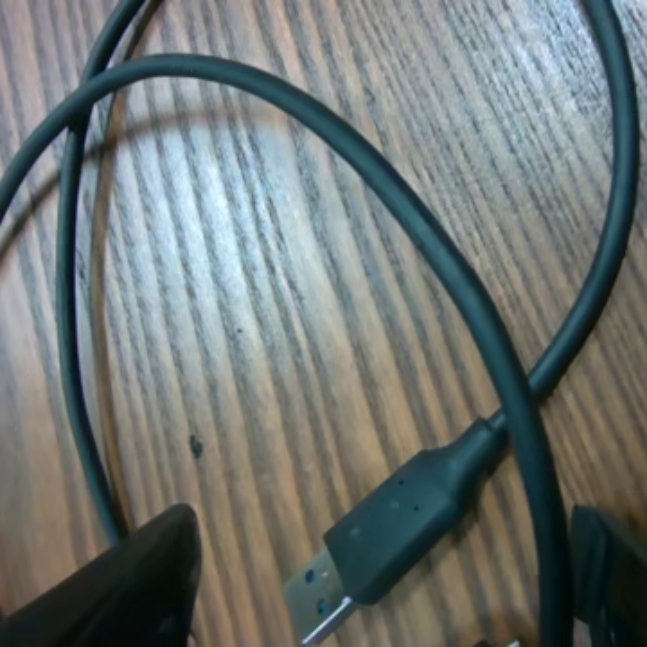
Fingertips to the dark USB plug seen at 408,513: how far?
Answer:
roughly 0.6 cm
